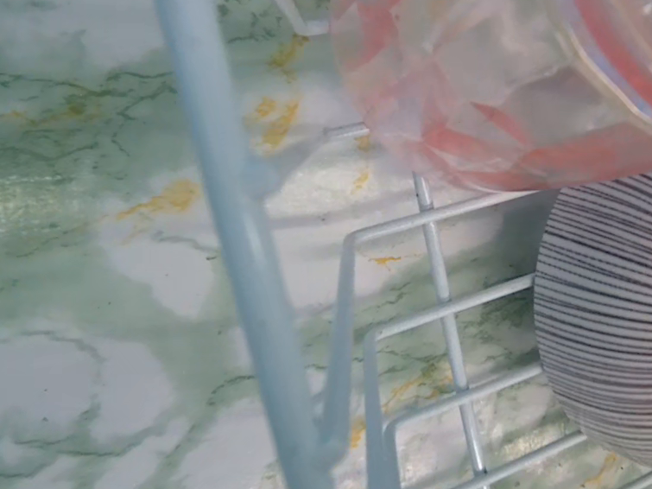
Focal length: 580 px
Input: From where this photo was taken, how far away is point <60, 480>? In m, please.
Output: 0.17 metres
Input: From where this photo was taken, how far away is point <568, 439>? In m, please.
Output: 0.20 metres
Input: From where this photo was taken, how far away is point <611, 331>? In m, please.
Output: 0.14 metres
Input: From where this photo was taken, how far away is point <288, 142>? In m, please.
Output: 0.17 metres
